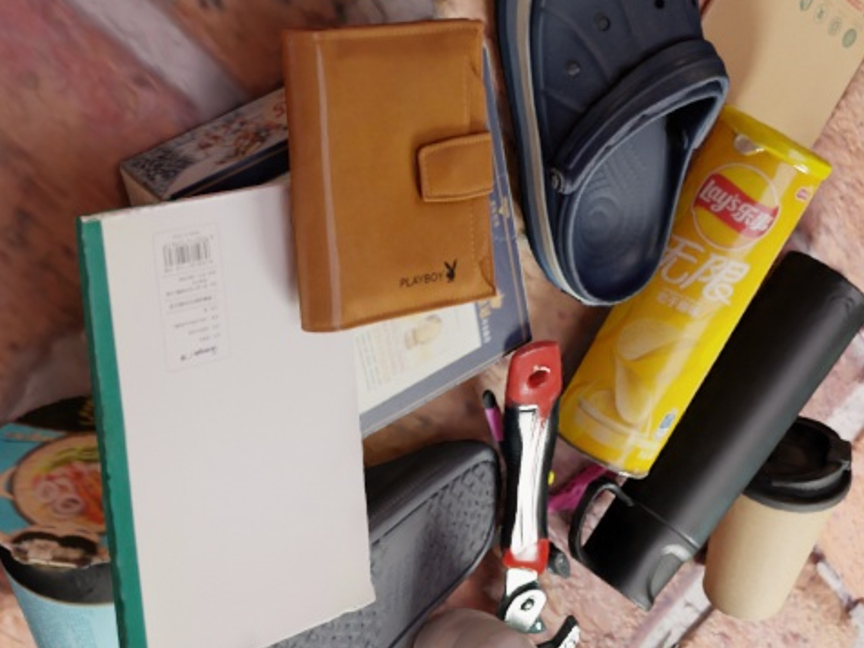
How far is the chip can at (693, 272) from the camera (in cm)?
96.9
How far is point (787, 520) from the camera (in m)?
1.098
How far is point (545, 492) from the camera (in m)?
0.985
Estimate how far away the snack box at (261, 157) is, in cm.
82.2
